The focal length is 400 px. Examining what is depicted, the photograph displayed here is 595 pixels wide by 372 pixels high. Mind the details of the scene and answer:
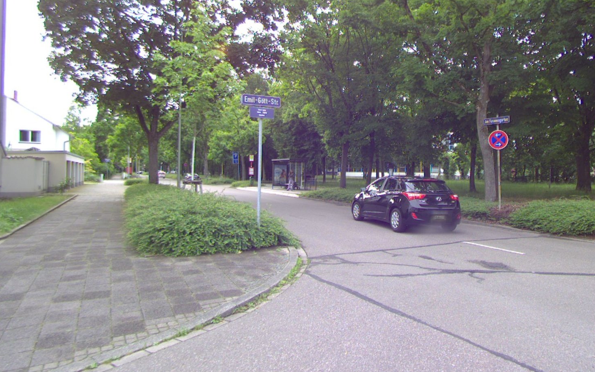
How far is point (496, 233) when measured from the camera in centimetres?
994

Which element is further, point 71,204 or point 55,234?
point 71,204

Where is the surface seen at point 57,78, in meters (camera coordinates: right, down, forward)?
(-12.84, -5.58, 22.49)

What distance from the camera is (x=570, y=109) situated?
21.2 metres

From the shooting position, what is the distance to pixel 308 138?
3960 cm

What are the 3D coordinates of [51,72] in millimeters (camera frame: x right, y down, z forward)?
(-12917, -5759, 22026)

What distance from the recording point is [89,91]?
24.2 metres

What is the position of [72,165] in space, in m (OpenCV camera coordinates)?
(-18.26, -1.61, 34.32)

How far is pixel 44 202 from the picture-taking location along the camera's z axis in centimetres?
1578

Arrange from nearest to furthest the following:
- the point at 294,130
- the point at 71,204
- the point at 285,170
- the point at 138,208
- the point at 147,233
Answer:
the point at 147,233 < the point at 138,208 < the point at 71,204 < the point at 285,170 < the point at 294,130

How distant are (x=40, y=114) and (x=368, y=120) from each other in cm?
4227

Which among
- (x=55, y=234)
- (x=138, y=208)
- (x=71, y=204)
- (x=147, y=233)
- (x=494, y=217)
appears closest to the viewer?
(x=147, y=233)

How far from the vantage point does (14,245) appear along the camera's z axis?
7640mm

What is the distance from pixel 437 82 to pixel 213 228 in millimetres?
10848

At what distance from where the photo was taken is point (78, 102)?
79.3ft

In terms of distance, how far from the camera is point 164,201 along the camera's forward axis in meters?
8.91

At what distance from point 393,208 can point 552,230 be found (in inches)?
176

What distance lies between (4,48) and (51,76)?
220 cm

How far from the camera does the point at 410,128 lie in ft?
79.5

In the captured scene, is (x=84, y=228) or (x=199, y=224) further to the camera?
(x=84, y=228)

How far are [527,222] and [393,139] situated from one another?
70.6 feet

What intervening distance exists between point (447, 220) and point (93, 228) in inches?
331

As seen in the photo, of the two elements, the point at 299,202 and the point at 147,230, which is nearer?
the point at 147,230
